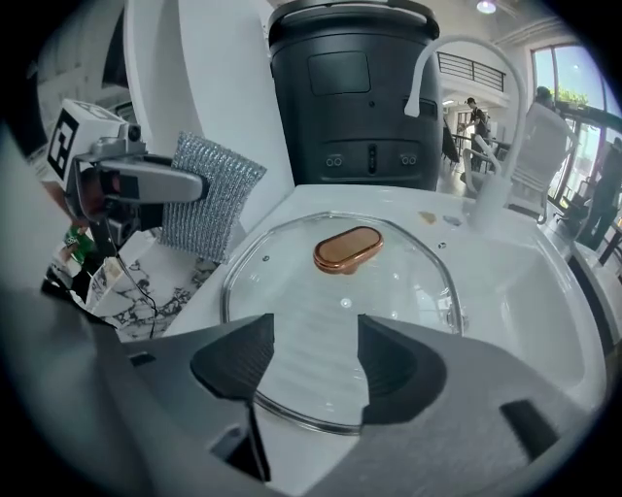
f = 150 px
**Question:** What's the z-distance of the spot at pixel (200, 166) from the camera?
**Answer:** 9.8 cm.

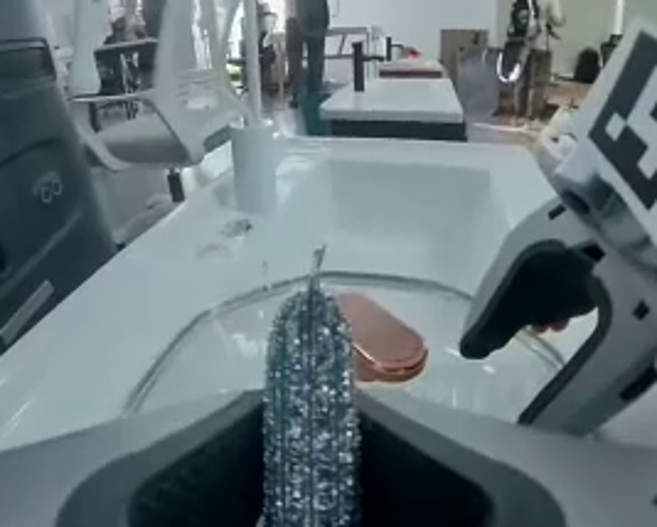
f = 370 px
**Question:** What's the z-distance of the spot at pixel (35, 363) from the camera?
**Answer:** 22.9 cm.

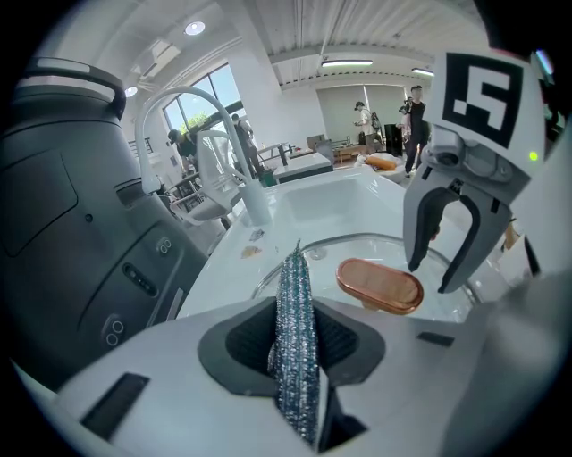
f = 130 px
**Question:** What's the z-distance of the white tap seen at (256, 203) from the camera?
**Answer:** 32.6 cm.

